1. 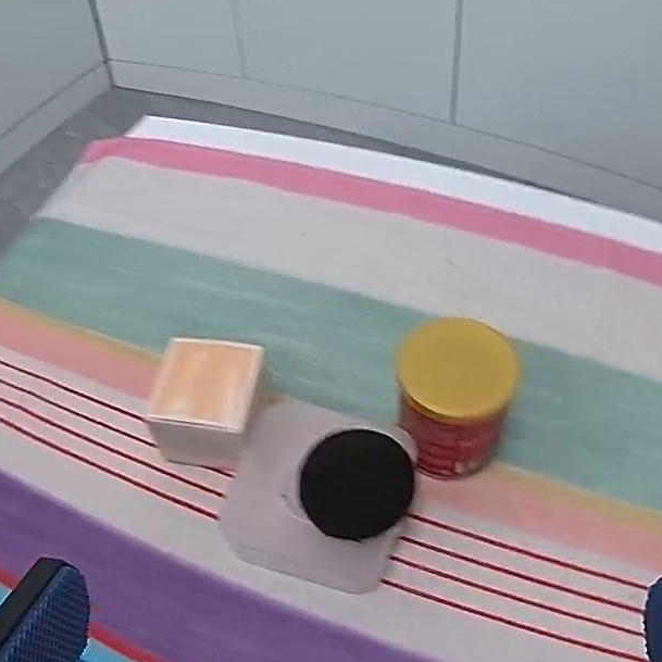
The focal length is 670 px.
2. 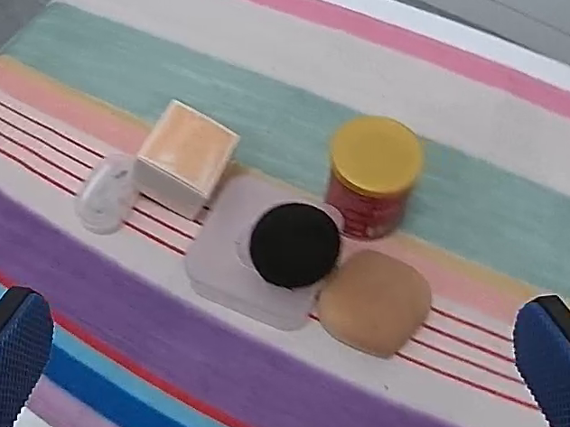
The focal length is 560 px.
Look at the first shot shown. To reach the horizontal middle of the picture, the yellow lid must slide left.
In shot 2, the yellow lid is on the right.
